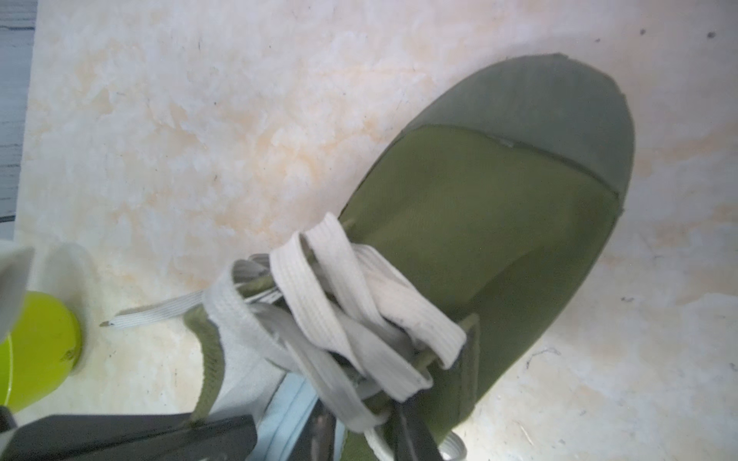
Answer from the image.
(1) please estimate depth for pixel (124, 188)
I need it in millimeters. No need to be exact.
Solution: It's about 251 mm away.
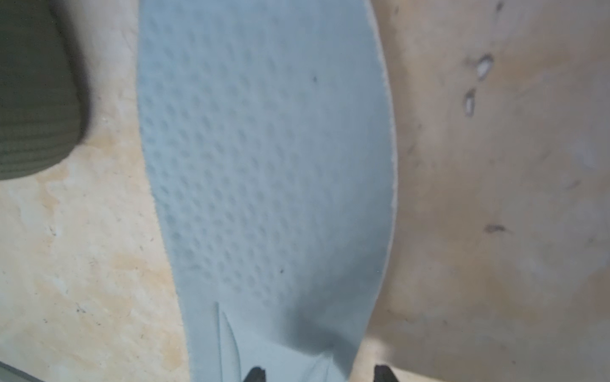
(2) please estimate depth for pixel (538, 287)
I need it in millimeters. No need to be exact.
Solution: It's about 67 mm away.
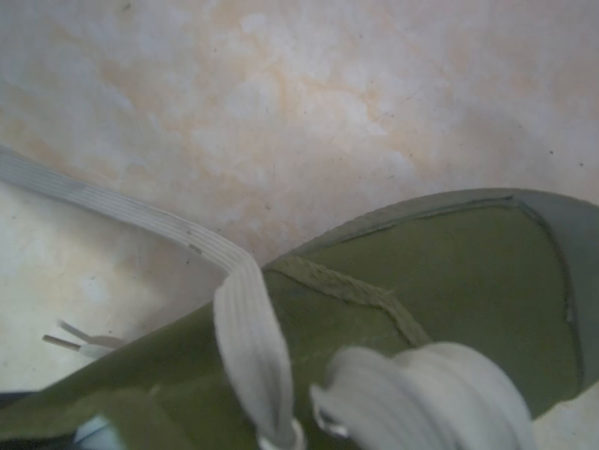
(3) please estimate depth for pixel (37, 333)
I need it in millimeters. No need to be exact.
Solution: It's about 130 mm away.
